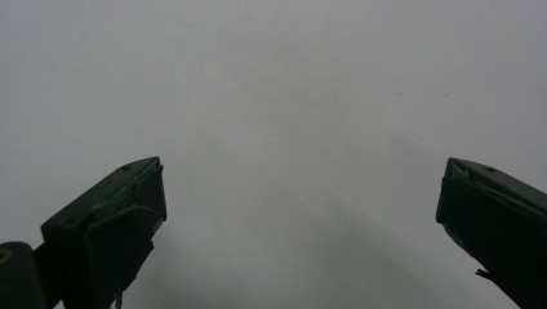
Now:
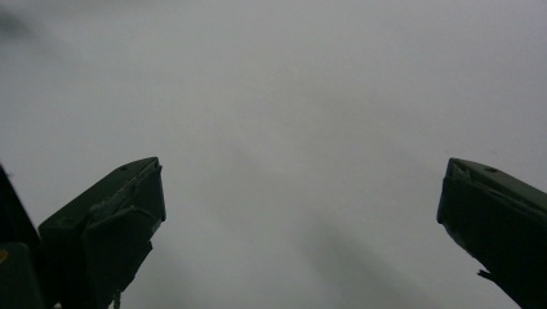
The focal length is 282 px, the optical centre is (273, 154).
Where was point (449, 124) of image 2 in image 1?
[403, 65]
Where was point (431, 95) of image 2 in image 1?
[387, 35]
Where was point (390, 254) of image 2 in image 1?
[337, 199]
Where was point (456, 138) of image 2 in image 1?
[409, 80]
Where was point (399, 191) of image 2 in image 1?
[349, 135]
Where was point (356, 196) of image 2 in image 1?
[305, 141]
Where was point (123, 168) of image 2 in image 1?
on the gripper
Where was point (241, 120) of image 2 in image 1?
[180, 59]
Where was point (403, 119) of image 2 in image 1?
[357, 59]
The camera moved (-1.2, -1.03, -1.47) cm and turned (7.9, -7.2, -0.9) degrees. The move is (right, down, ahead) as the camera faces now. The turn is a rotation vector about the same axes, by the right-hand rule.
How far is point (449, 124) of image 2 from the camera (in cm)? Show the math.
In image 1: (403, 65)
Lens distortion: small
Without the rotation = (403, 65) rotated by (-7.9, 7.2, 0.9) degrees = (445, 104)
Parallax in y = 104 - 124 = -20 px
Pixels from centre = 104 - 154 = -50 px
Depth = (focal length × move down - pixels from centre × move ahead) / parallax = (282 × (-1.03) - (-50) × (-1.47)) / (-20) = (-290.46 - 73.5) / (-20) = -363.96 / (-20) = 18.2 cm
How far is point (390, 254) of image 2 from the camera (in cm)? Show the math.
In image 1: (337, 199)
Lens distortion: small
Without the rotation = (337, 199) rotated by (-7.9, 7.2, 0.9) degrees = (377, 244)
Parallax in x = 377 - 390 = -13 px
Pixels from centre = 377 - 273 = 104 px
Depth = (focal length × move right - pixels from centre × move ahead) / parallax = (282 × (-1.2) - 104 × (-1.47)) / (-13) = (-338.4 - (-152.88)) / (-13) = -185.52 / (-13) = 14.3 cm
